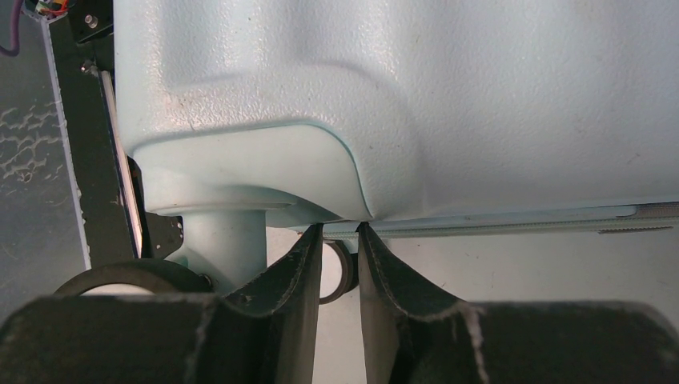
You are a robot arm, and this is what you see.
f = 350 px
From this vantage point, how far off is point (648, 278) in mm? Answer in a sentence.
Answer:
The range from the camera to point (648, 278) is 263 mm.
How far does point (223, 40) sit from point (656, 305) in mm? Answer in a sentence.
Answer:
Going straight from point (656, 305) to point (223, 40) covers 344 mm.
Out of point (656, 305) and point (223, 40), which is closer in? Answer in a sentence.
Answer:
Looking at point (656, 305) and point (223, 40), the camera sits closer to point (223, 40).
